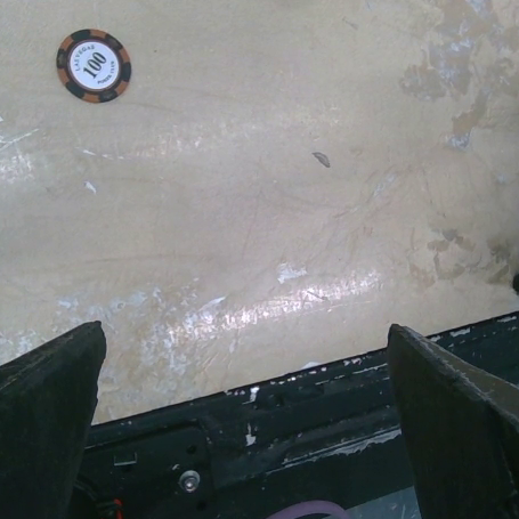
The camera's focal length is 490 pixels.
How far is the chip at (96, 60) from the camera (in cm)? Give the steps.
Actual size ≈ 4.0 cm
Opposite edges: (78, 97), (109, 35)
Size in pixels = √((109 - 78)² + (97 - 35)²) = 69 px
Depth = focal length × actual size / size in pixels = 490 × 4.0 / 69 = 28.4 cm
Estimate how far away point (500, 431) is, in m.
0.078
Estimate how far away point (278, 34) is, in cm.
30.8
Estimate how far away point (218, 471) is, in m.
0.323
